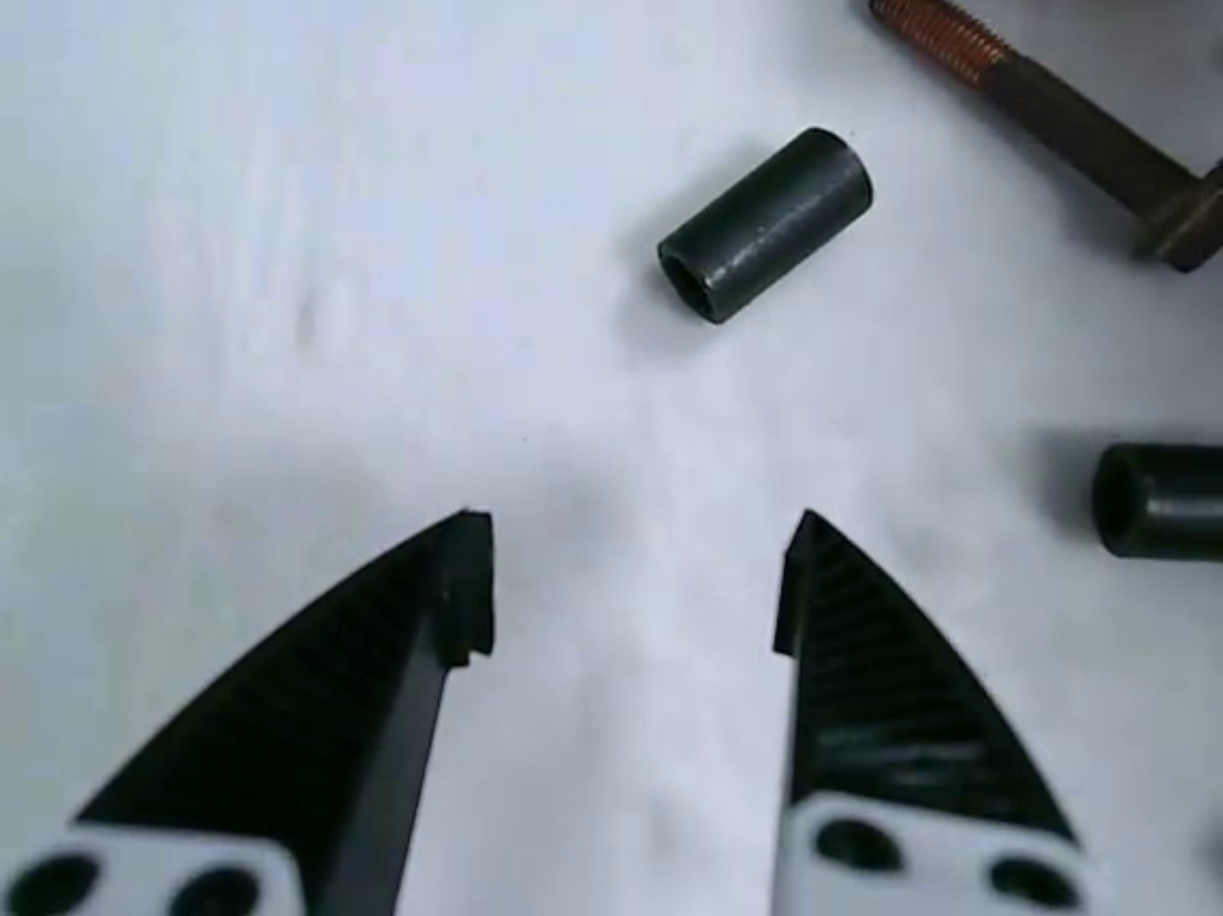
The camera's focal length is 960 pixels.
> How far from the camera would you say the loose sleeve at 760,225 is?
6.4 inches
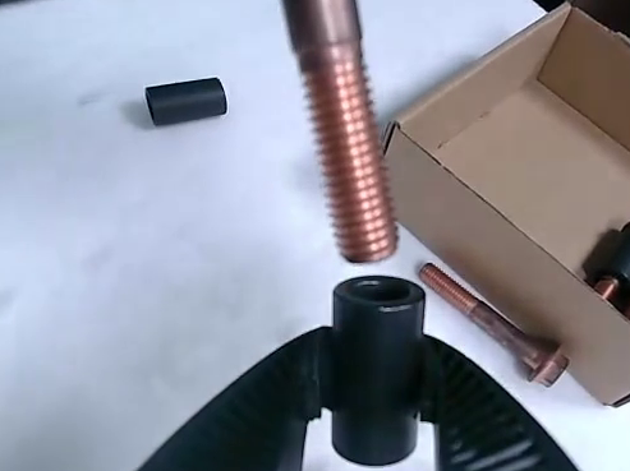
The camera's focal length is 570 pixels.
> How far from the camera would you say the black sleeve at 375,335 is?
4.5 inches
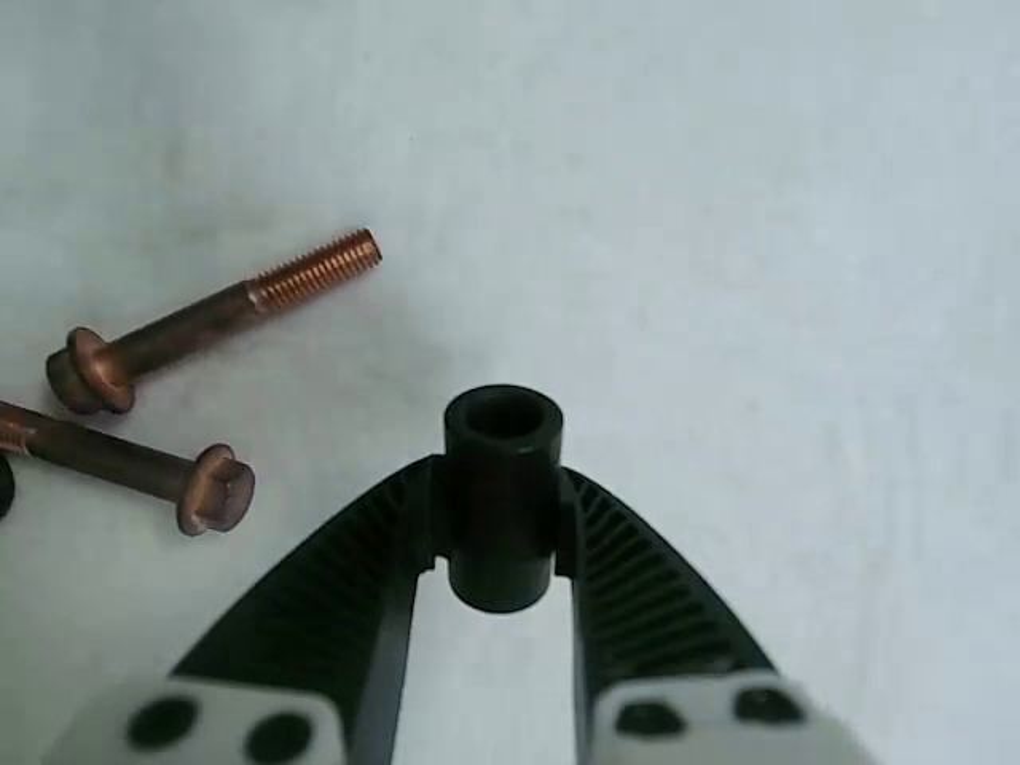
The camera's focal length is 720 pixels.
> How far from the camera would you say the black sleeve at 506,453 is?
4.6 inches
